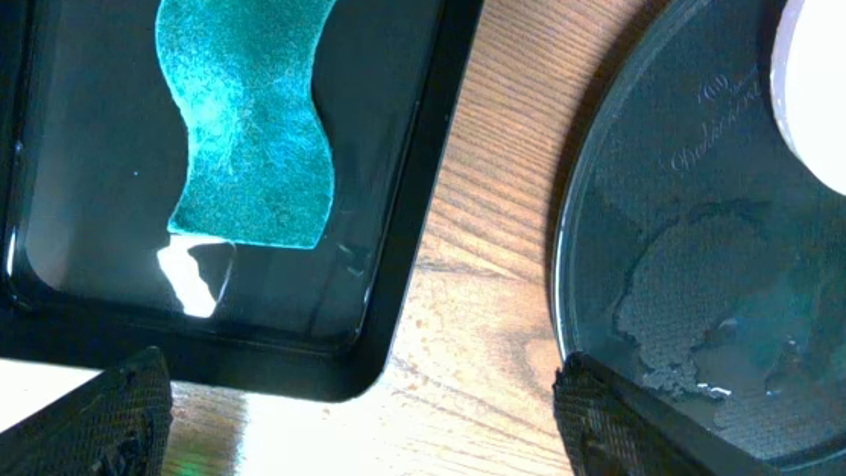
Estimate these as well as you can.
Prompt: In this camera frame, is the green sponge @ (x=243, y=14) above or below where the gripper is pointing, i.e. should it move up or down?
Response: To be aimed dead at the green sponge, I should move in my camera view up.

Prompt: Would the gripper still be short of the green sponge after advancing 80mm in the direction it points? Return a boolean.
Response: True

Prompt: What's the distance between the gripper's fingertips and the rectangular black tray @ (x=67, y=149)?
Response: The distance separating the rectangular black tray from the fingertips is 192mm.

